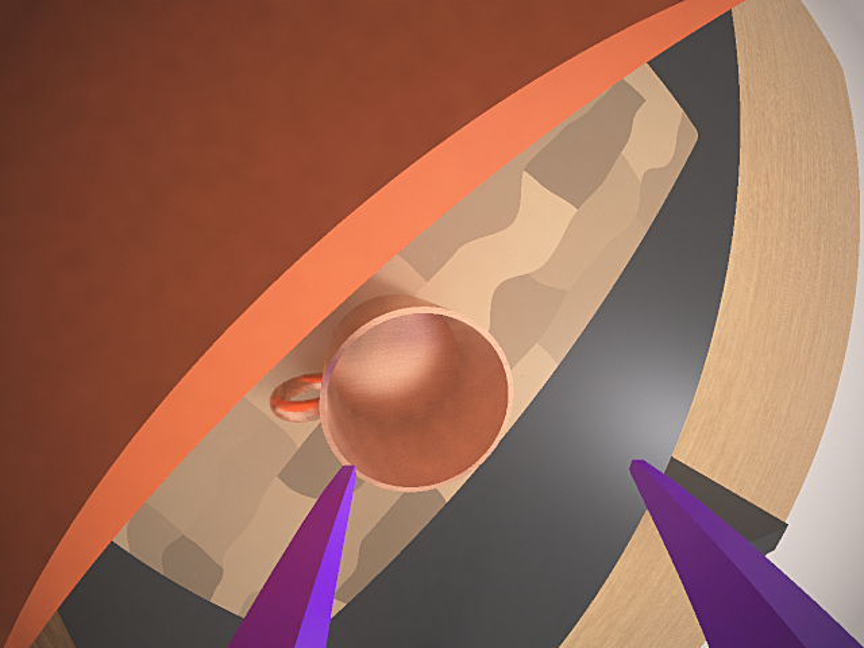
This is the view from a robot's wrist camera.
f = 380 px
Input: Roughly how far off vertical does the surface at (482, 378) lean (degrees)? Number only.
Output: 0
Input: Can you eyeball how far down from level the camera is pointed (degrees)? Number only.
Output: 74
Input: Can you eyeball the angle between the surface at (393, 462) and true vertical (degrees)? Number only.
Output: 0
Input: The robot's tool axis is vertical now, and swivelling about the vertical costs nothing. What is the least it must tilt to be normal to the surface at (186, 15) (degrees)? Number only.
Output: 0
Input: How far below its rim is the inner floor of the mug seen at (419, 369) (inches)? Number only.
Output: 3
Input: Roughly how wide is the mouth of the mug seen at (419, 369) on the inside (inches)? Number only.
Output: 3
